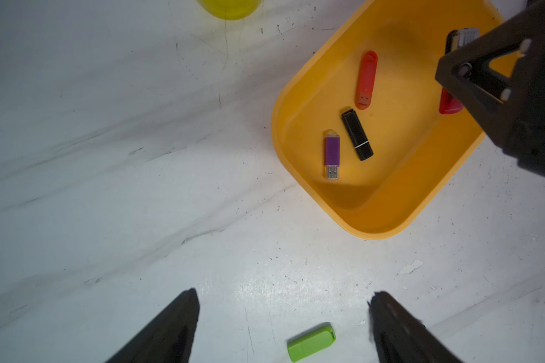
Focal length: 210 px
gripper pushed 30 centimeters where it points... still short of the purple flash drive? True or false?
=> false
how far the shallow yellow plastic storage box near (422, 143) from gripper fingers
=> 25.3 centimeters
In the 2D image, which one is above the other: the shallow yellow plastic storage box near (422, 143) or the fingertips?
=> the shallow yellow plastic storage box near (422, 143)
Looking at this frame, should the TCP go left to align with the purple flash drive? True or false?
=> false
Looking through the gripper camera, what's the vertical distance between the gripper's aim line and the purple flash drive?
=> up 2.2 centimeters
